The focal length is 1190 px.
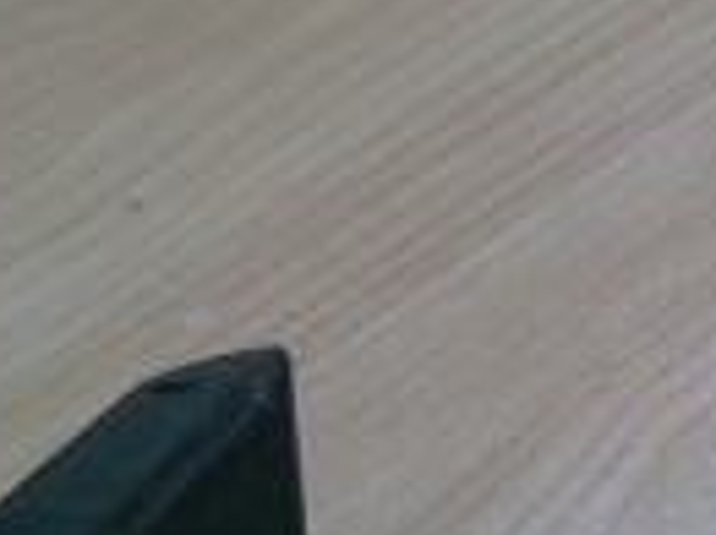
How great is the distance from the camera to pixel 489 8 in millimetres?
206

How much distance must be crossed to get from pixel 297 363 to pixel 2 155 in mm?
82

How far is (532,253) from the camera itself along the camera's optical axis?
16.3 centimetres

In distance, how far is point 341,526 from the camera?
0.143m

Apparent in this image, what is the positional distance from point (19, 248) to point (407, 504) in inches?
3.43

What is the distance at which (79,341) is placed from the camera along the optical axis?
0.181 meters

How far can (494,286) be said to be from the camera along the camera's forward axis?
0.161 m

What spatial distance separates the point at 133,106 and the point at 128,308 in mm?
49

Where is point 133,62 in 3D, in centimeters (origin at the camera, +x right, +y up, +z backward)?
(-3.8, 3.6, -22.8)

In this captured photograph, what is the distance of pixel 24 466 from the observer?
16.8 centimetres

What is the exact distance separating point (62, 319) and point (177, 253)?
0.018 metres

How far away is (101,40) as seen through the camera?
23.6 centimetres

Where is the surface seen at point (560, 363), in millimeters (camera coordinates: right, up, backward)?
(26, -12, -148)

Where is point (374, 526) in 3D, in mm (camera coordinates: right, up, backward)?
(2, -31, -141)

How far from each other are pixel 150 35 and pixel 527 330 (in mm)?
110

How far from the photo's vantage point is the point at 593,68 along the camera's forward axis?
18.6 cm

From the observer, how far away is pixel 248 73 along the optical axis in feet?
0.703

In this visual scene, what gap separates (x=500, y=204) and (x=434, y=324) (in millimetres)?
23
